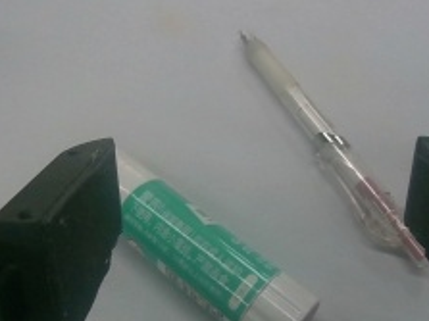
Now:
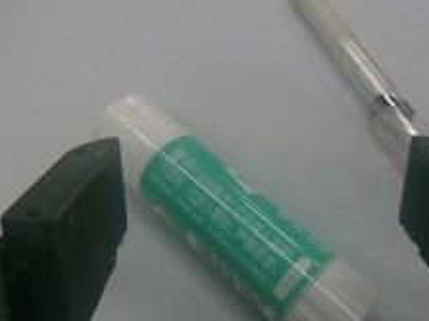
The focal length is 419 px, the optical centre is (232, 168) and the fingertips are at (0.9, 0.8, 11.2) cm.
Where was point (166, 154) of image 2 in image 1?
[136, 196]
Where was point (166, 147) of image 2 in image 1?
[136, 190]
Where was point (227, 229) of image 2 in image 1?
[188, 255]
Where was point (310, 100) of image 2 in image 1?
[263, 141]
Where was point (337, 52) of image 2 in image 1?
[284, 98]
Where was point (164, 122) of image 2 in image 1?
[135, 169]
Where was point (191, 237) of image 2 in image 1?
[160, 264]
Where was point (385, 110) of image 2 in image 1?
[325, 145]
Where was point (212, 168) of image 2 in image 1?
[175, 205]
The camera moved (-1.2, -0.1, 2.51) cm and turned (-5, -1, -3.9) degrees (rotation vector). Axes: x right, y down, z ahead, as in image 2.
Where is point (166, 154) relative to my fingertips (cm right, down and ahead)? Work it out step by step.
Same point in image 1: (136, 196)
Lens distortion: small
Without the rotation = (136, 196) rotated by (5, 1, 3.9) degrees = (143, 153)
Disparity in x = 143 − 166 = -23 px
Pixels from centre = 143 − 232 = -89 px
Depth = (focal length × move right − pixels from centre × move ahead) ÷ disparity = (419 × (-1.2) − (-89) × 2.51) ÷ (-23) = (-502.8 − (-223.39)) ÷ (-23) = -279.41 ÷ (-23) = 12.1 cm
Right of the camera = (x − centre x) × depth ÷ focal length = (166 − 232) × 12.1 ÷ 419 = -1.9 cm
Down from the camera = (y − centre y) × depth ÷ focal length = (154 − 168) × 12.1 ÷ 419 = -0.4 cm
From the fingertips = (right, down, depth) − fingertips = (-1.9, -0.4, 12.1) − (0.9, 0.8, 11.2) = (-2.8, -1.2, 0.9) cm
Between the fingers? maybe
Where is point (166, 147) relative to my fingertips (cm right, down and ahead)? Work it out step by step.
Same point in image 1: (136, 190)
Lens distortion: small
Without the rotation = (136, 190) rotated by (5, 1, 3.9) degrees = (144, 147)
Disparity in x = 144 − 166 = -22 px
Pixels from centre = 144 − 232 = -88 px
Depth = (focal length × move right − pixels from centre × move ahead) ÷ disparity = (419 × (-1.2) − (-88) × 2.51) ÷ (-22) = (-502.8 − (-220.88)) ÷ (-22) = -281.92 ÷ (-22) = 12.8 cm
Right of the camera = (x − centre x) × depth ÷ focal length = (166 − 232) × 12.8 ÷ 419 = -2.0 cm
Down from the camera = (y − centre y) × depth ÷ focal length = (147 − 168) × 12.8 ÷ 419 = -0.6 cm
From the fingertips = (right, down, depth) − fingertips = (-2.0, -0.6, 12.8) − (0.9, 0.8, 11.2) = (-2.9, -1.4, 1.6) cm
Between the fingers? no
